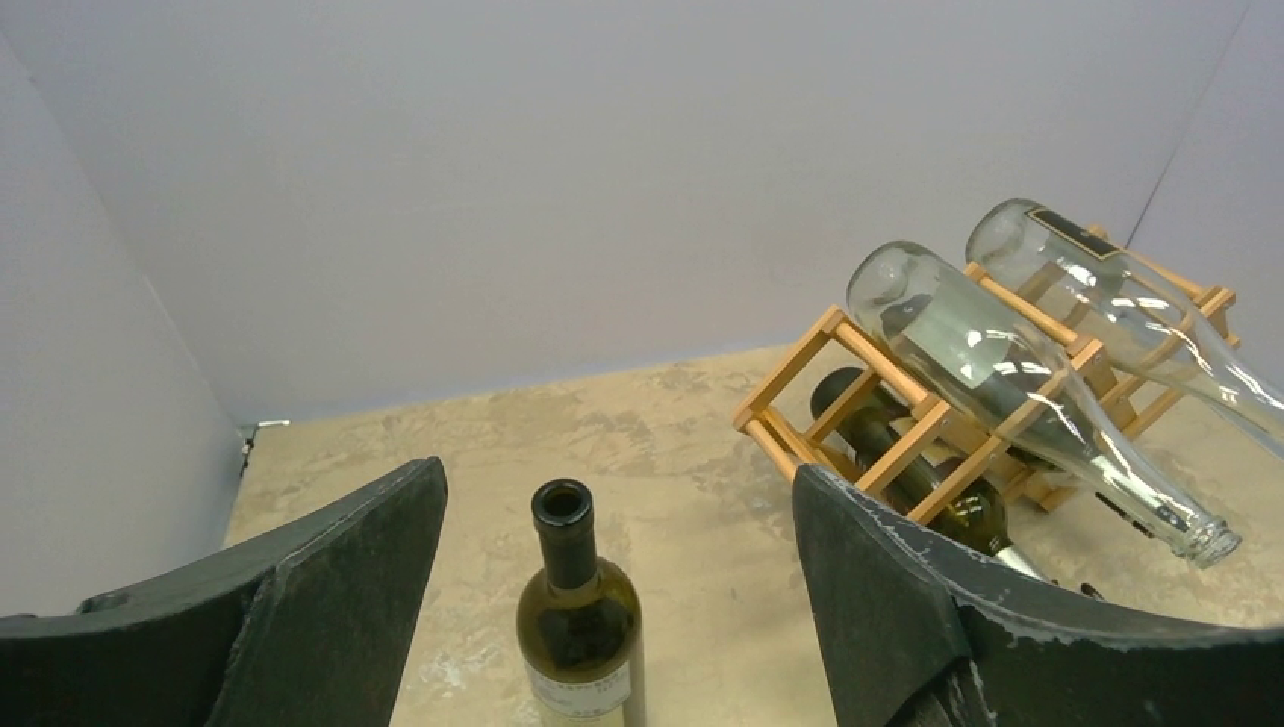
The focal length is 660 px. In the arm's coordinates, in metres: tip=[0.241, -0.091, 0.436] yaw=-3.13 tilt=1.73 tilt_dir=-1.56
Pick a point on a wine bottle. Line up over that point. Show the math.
Wine bottle: pixel (577, 606)
Spot straight below the gripper: below the image
Offset right in the image ~ -0.036 m
Offset up in the image ~ 0.092 m
Image right, in the arm's axes = (cos(yaw), sin(yaw)) = (cos(-3.13), sin(-3.13)) = (-1.000, -0.012)
Image up, in the arm's axes = (-sin(yaw), cos(yaw)) = (0.012, -1.000)
Move = offset right * image right + offset up * image up = -0.036 * (-1.000, -0.012) + 0.092 * (0.012, -1.000) = (0.037, -0.092) m
New position = tip + move = (0.241, -0.091) + (0.037, -0.092) = (0.278, -0.183) m
Distance to move = sqrt(0.037**2 + (-0.092)**2) = 0.099 m
Lined up before the move (within 0.02 m)? 0.099 >= 0.02, so no
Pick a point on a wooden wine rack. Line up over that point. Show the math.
Wooden wine rack: pixel (795, 446)
Spot straight below the gripper: below the image
Offset right in the image ~ 0.118 m
Offset up in the image ~ 0.263 m
Image right, in the arm's axes = (cos(yaw), sin(yaw)) = (cos(-3.13), sin(-3.13)) = (-1.000, -0.012)
Image up, in the arm's axes = (-sin(yaw), cos(yaw)) = (0.012, -1.000)
Move = offset right * image right + offset up * image up = 0.118 * (-1.000, -0.012) + 0.263 * (0.012, -1.000) = (-0.115, -0.264) m
New position = tip + move = (0.241, -0.091) + (-0.115, -0.264) = (0.126, -0.355) m
Distance to move = sqrt((-0.115)**2 + (-0.264)**2) = 0.288 m
Lined up before the move (within 0.02 m)? 0.288 >= 0.02, so no
